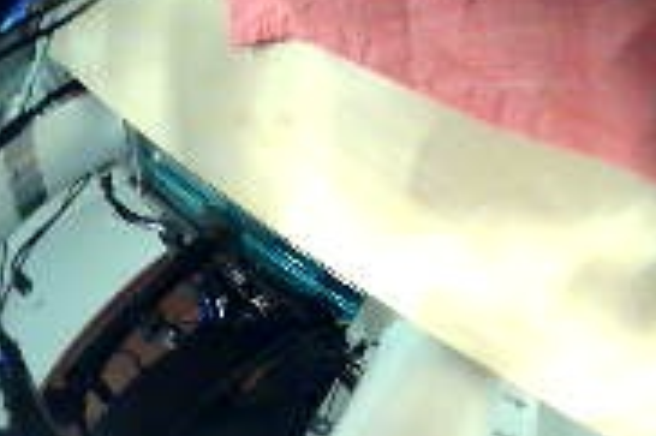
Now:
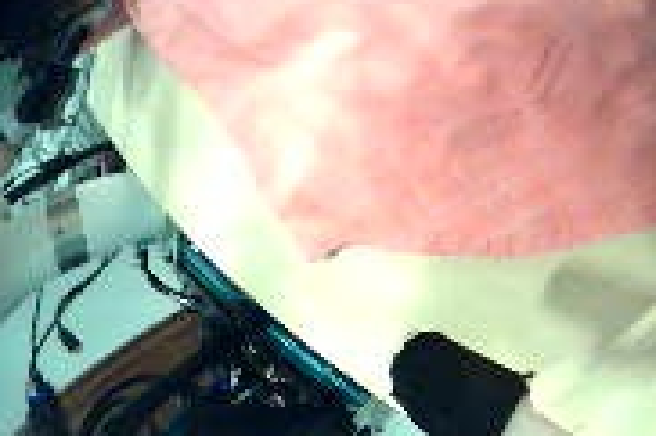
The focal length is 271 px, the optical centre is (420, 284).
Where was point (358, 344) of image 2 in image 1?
[340, 216]
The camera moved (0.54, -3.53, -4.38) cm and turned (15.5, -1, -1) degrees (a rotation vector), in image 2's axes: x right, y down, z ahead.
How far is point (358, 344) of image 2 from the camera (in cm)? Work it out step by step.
Same point in image 1: (340, 216)
Lens distortion: small
Without the rotation = (340, 216) rotated by (-15.5, 1, 1) degrees = (348, 290)
Shift in y = 290 − 344 = -54 px
Pixels from centre = 290 − 284 = 6 px
Depth = (focal length × move down − pixels from centre × move ahead) ÷ shift = (271 × (-3.53) − 6 × (-4.38)) ÷ (-54) = (-956.63 − (-26.28)) ÷ (-54) = -930.35 ÷ (-54) = 17.2 cm
